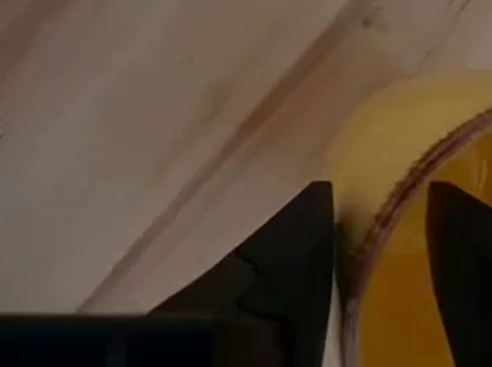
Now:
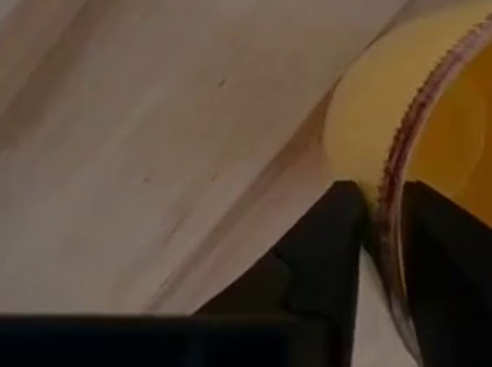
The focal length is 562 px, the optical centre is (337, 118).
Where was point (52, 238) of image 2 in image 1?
[90, 118]
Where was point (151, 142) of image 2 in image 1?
[189, 23]
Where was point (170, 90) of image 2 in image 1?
out of view
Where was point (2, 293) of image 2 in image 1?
[41, 172]
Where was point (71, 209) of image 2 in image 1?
[109, 89]
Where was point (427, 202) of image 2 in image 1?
on the gripper
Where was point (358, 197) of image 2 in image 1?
on the gripper
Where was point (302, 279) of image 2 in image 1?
on the gripper
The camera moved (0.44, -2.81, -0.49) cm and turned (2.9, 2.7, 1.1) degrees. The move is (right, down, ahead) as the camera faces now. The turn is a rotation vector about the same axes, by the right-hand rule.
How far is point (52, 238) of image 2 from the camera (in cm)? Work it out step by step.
Same point in image 1: (90, 118)
Lens distortion: small
Without the rotation = (90, 118) rotated by (-2.9, -2.7, -1.1) degrees = (58, 152)
Shift in y = 152 − 238 = -86 px
Pixels from centre = 152 − 118 = 34 px
Depth = (focal length × move down − pixels from centre × move ahead) ÷ shift = (562 × (-2.81) − 34 × (-0.49)) ÷ (-86) = (-1579.22 − (-16.66)) ÷ (-86) = -1562.56 ÷ (-86) = 18.2 cm
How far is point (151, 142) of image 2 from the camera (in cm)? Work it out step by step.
Same point in image 1: (189, 23)
Lens distortion: small
Without the rotation = (189, 23) rotated by (-2.9, -2.7, -1.1) degrees = (160, 54)
Shift in y = 54 − 142 = -88 px
Pixels from centre = 54 − 118 = -64 px
Depth = (focal length × move down − pixels from centre × move ahead) ÷ shift = (562 × (-2.81) − (-64) × (-0.49)) ÷ (-88) = (-1579.22 − 31.36) ÷ (-88) = -1610.58 ÷ (-88) = 18.3 cm
